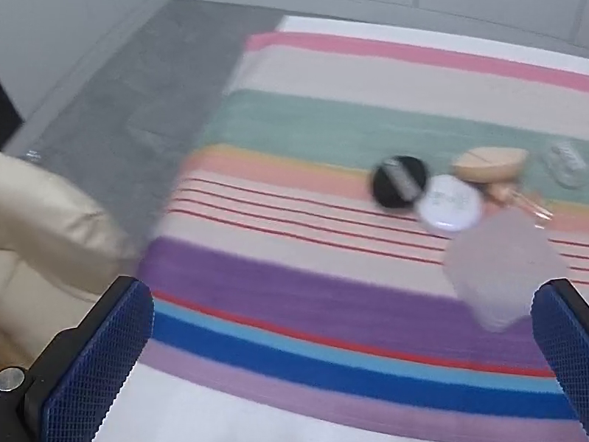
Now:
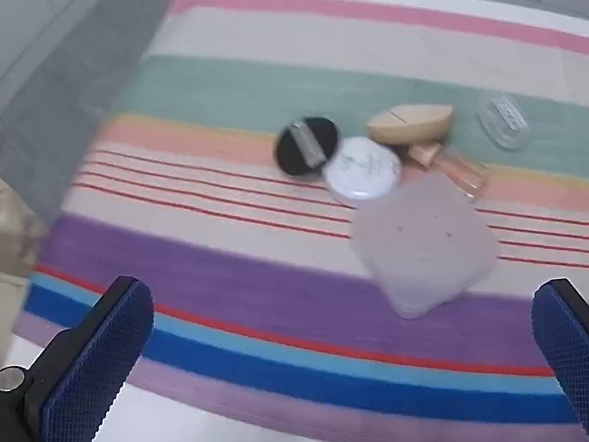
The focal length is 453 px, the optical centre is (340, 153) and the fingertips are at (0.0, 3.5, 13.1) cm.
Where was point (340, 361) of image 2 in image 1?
[436, 371]
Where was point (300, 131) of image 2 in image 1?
[394, 169]
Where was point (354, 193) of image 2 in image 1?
[444, 225]
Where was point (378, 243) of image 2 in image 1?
[468, 268]
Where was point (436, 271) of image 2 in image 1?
[515, 292]
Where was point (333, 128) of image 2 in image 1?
[422, 166]
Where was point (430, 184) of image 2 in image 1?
[509, 218]
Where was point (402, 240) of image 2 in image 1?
[487, 266]
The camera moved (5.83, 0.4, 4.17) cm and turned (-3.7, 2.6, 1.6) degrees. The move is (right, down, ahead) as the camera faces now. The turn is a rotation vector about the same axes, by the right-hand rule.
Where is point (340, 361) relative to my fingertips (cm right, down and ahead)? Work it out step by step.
Match in image 1: (436, 371)
Lens distortion: too large to triangulate
Depth: about 25.9 cm
Right of the camera: about 0.0 cm
Down from the camera: about 12.9 cm
From the fingertips = (right, down, depth) - fingertips = (0.0, 12.9, 25.9) - (0.0, 3.5, 13.1) = (0.0, 9.4, 12.8) cm
Between the fingers? no
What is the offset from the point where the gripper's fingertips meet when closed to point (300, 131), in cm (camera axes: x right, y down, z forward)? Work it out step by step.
Match in image 1: (394, 169)
Lens distortion: small
With the camera's turn undone = (394, 169) rotated by (3.7, -2.6, -1.6) degrees = (373, 139)
Disparity in x = 373 - 300 = 73 px
Pixels from centre = 373 - 340 = 33 px
Depth = (focal length * move right - pixels from centre * move ahead) / disparity = (453 * 5.83 - 33 * 4.17) / 73 = (2640.99 - 137.61) / 73 = 2503.38 / 73 = 34.3 cm
Right of the camera = (x - centre x) * depth / focal length = (300 - 340) * 34.3 / 453 = -3.0 cm
Down from the camera = (y - centre y) * depth / focal length = (131 - 153) * 34.3 / 453 = -1.7 cm
From the fingertips = (right, down, depth) - fingertips = (-3.0, -1.7, 34.3) - (0.0, 3.5, 13.1) = (-3.0, -5.2, 21.2) cm
Between the fingers? no
